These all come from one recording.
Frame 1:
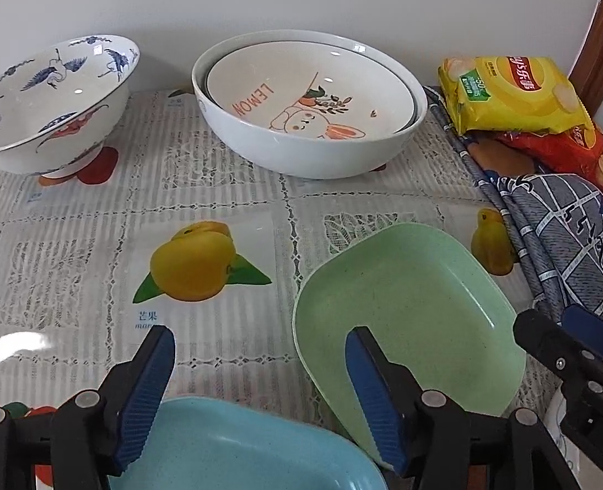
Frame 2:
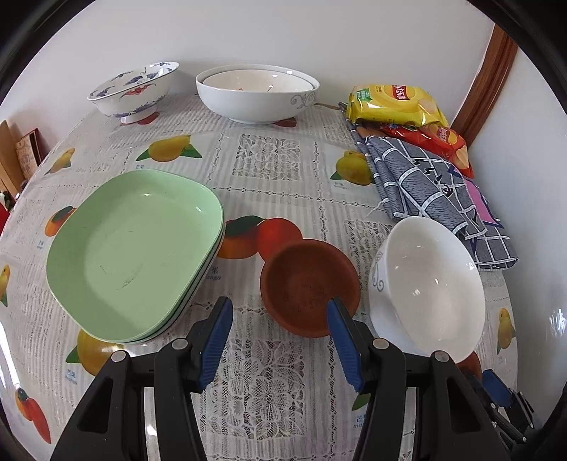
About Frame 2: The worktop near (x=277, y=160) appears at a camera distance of 9.9in.
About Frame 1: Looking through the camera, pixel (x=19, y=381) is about 5.9in away.
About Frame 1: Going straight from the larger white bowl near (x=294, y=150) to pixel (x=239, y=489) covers 8.0in.
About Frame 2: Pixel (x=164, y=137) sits 9.9in from the camera.
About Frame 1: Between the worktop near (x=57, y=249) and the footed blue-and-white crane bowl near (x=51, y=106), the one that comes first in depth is the worktop.
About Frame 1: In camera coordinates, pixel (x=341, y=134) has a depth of 11.6in.
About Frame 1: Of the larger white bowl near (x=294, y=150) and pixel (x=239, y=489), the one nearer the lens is pixel (x=239, y=489).
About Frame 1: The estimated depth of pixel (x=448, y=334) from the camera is 8.5in.
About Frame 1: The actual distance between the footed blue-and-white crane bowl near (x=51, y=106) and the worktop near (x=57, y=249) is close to 6.8in.
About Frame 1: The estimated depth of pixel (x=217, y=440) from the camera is 5.9in.
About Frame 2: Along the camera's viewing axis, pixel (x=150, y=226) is 6.5in out.
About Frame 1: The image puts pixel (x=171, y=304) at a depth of 7.8in.
